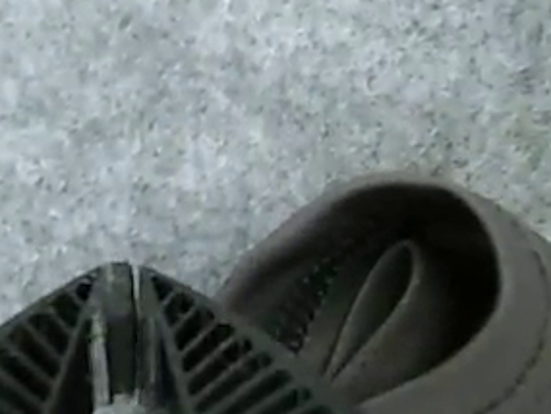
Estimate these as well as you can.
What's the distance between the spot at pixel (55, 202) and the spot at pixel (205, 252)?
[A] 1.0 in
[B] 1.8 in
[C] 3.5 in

A

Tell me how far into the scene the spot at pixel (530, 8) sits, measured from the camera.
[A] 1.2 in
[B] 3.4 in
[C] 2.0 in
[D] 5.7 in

D

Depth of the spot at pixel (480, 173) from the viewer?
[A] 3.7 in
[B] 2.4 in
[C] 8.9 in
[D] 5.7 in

D

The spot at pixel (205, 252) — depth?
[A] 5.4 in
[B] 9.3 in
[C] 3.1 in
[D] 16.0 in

A

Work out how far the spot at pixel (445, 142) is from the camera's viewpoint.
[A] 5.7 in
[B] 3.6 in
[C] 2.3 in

A

